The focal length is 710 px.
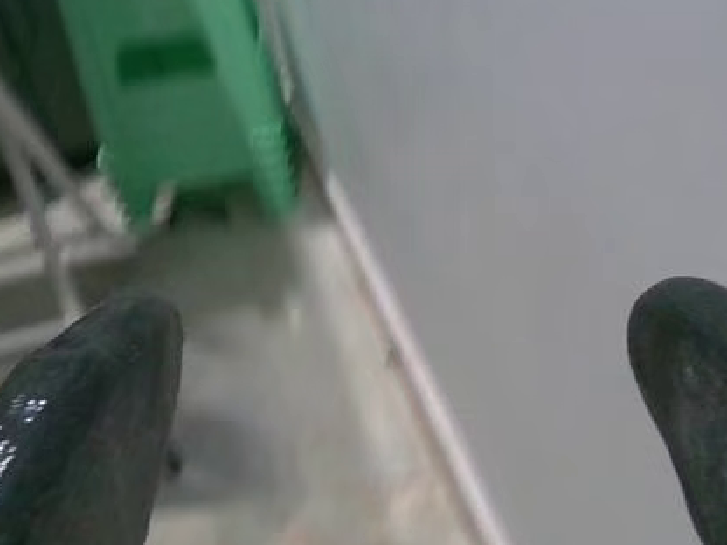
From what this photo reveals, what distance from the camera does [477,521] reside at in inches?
29.69

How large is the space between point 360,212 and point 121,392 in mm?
936

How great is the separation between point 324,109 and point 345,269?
0.258 metres

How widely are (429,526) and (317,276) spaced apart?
1.514 ft

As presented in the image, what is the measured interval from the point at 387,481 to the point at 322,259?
0.426 m

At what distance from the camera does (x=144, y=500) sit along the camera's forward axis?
8.4 centimetres

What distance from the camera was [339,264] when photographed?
1.159 m

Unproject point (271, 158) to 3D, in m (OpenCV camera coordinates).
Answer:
(-0.160, -0.199, 1.230)

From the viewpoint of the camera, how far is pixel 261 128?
1197 millimetres

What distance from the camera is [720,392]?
79 millimetres

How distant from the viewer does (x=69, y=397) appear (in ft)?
0.226

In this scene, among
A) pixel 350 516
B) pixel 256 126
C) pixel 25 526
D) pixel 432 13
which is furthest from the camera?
pixel 256 126

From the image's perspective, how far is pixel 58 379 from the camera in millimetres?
71

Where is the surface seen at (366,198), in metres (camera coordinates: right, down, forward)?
(0.002, -0.099, 0.936)

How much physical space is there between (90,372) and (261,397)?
0.929m

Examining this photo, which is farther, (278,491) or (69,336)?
(278,491)

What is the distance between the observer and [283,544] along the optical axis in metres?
0.829

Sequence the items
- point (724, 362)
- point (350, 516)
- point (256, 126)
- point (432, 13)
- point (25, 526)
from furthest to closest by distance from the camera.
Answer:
point (256, 126), point (350, 516), point (432, 13), point (724, 362), point (25, 526)

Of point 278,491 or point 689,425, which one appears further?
point 278,491

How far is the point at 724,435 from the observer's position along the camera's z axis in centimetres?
7.9

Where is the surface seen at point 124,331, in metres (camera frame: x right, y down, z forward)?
(-0.028, 0.007, 0.083)

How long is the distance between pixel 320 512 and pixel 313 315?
1.061 ft

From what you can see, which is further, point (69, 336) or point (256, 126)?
point (256, 126)
